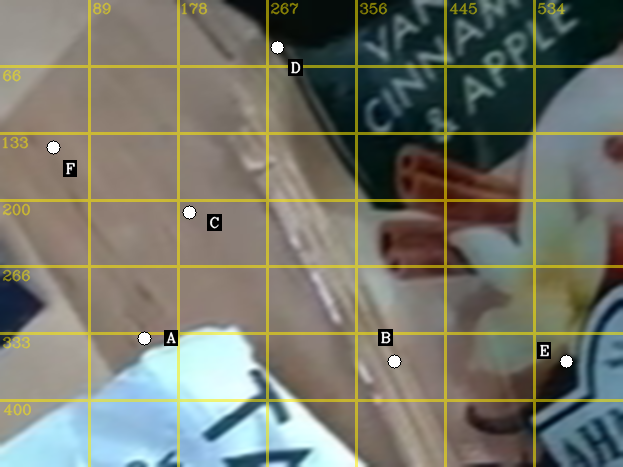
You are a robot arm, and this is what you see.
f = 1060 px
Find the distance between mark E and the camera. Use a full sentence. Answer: From the viewpoint of this photo, mark E is 106 mm away.
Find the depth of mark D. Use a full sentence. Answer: The range from the camera to mark D is 131 mm.
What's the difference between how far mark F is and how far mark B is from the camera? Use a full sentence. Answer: The depth of mark F exceeds that of mark B by 27 mm.
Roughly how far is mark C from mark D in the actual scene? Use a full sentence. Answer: The 3D distance between mark C and mark D comes to 23 mm.
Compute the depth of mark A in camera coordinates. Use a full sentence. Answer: As far as I can tell, mark A is 133 mm from the camera.
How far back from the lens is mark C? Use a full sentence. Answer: The camera sees mark C at a depth of 133 mm.
